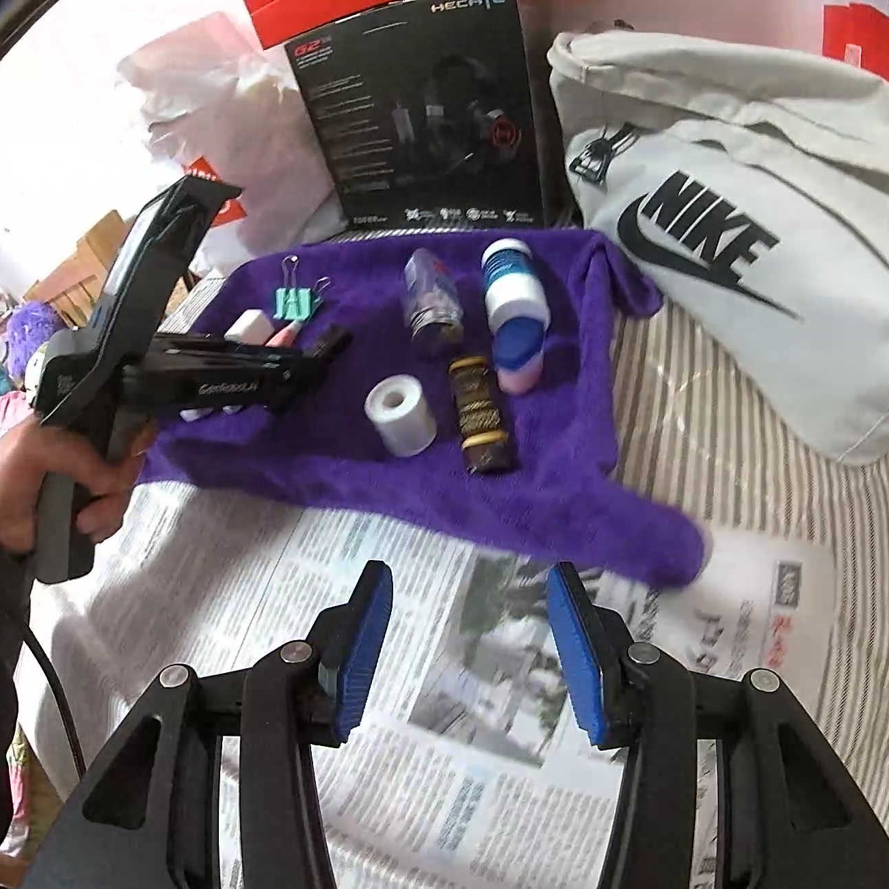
the white tape roll estimated length: 42 millimeters
the white tape roll width (real): 28 millimeters
the white tape roll camera distance: 195 millimeters
the purple towel camera depth: 156 millimeters
farther of the grey Nike bag and the flat black box: The flat black box
